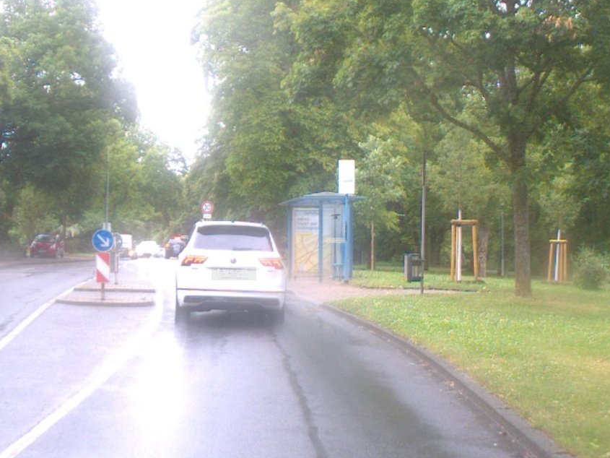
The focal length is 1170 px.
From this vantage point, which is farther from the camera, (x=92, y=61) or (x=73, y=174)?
(x=73, y=174)

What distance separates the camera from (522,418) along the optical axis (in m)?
9.41

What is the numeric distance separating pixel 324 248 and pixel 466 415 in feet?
86.5

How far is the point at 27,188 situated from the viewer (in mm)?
75399

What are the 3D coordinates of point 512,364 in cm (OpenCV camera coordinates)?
(227, 142, 1291)

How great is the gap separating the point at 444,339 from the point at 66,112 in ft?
190

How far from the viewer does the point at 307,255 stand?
36378 mm

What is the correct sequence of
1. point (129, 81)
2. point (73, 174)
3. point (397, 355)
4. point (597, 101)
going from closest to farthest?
1. point (397, 355)
2. point (597, 101)
3. point (129, 81)
4. point (73, 174)

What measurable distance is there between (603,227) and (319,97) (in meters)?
57.2

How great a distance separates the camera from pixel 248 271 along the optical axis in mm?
18052

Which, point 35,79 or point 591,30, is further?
point 35,79

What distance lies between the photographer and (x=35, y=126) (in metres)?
64.5

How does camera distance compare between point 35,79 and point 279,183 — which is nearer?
point 279,183

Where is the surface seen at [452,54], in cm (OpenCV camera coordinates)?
(335, -378, 2666)

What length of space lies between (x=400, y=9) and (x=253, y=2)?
79.6 ft

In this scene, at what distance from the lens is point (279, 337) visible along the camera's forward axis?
17940 millimetres

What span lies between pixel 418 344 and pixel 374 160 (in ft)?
86.6

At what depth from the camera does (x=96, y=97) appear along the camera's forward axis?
7541 centimetres

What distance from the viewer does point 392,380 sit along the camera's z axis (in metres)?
12.4

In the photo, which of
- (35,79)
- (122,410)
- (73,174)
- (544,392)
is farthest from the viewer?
(73,174)

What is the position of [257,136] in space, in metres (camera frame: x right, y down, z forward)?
(-1.94, -3.58, 47.36)

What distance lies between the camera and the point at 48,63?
211 feet

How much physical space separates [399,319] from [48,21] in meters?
53.2
